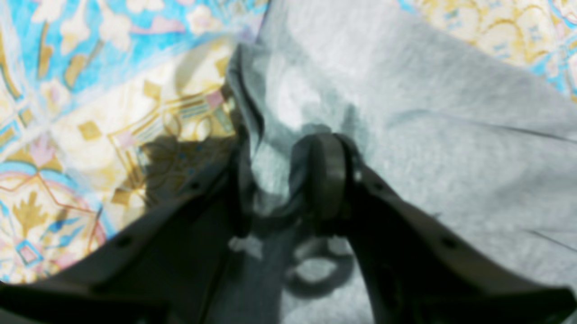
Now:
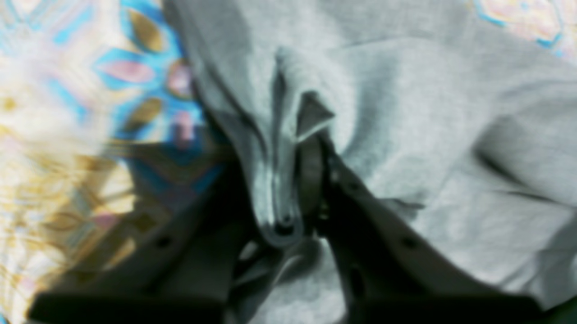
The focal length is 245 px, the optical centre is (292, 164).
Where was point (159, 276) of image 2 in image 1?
on the gripper
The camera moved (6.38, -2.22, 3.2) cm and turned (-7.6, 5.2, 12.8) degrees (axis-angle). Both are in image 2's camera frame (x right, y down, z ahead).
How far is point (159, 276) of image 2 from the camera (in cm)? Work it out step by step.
Same point in image 1: it moves with the camera, so can't triangulate
Depth by eye ≈ 5.3 cm
